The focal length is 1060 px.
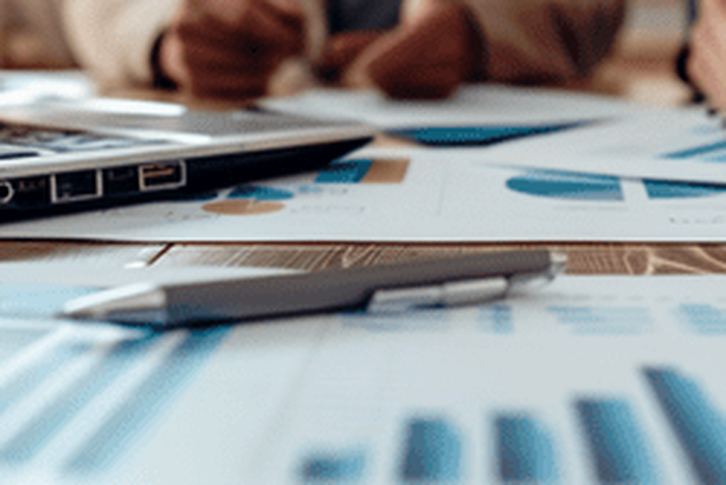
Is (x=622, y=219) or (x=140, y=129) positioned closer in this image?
(x=622, y=219)

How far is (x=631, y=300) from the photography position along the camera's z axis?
0.26m

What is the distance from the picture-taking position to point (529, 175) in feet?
1.46

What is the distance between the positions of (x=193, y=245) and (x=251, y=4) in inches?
17.0

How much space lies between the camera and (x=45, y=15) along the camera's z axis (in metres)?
2.38

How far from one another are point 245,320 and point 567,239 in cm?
13

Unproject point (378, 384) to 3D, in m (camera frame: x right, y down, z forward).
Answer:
(0.00, 0.03, 0.20)

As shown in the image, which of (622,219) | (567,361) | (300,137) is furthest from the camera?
(300,137)

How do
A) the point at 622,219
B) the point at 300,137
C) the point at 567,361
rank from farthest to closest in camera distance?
1. the point at 300,137
2. the point at 622,219
3. the point at 567,361

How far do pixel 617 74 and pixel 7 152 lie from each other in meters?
0.85

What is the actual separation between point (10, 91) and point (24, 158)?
0.31 meters

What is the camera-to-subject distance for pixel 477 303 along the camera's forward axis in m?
0.26

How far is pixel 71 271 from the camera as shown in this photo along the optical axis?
11.7 inches

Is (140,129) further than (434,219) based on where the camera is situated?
Yes

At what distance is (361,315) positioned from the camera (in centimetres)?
25

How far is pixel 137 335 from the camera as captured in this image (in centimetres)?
24

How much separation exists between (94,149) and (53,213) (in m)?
0.03

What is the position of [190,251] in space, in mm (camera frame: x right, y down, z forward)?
(-53, 2, 326)

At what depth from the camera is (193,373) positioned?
0.69 ft

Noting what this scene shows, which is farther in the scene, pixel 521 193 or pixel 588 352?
pixel 521 193

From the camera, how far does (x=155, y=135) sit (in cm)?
42

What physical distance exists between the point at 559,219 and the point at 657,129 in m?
0.23

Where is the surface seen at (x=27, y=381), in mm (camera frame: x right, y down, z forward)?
(-64, 26, 206)
